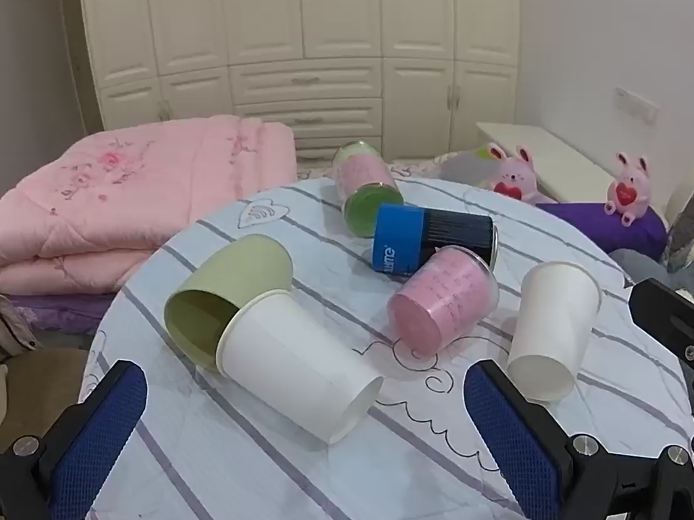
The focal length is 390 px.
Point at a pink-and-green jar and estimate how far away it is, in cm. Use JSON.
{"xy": [365, 183], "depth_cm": 38.4}
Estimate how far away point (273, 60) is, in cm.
178.1
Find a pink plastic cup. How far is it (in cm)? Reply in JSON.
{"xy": [443, 308], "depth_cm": 25.3}
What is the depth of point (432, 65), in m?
1.76
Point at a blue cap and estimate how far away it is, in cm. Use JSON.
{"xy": [430, 239], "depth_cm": 31.8}
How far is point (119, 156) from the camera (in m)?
1.17
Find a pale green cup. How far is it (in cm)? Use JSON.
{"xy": [230, 292], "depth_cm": 24.4}
